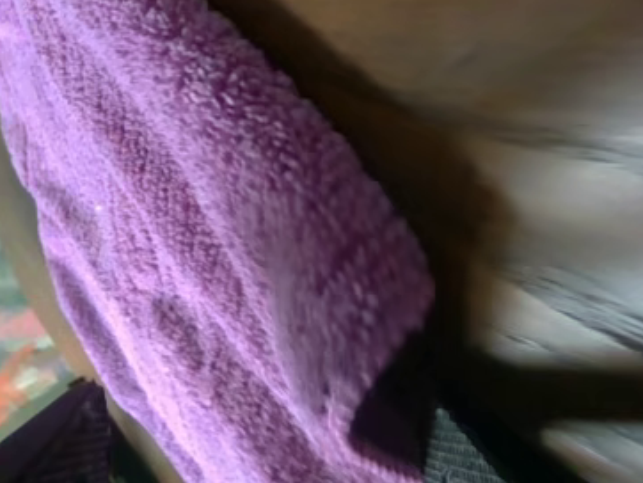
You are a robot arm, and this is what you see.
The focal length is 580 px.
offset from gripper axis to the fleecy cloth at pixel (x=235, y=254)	left by 0.4 cm / up by 2.4 cm
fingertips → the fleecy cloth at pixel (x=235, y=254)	2.8 cm
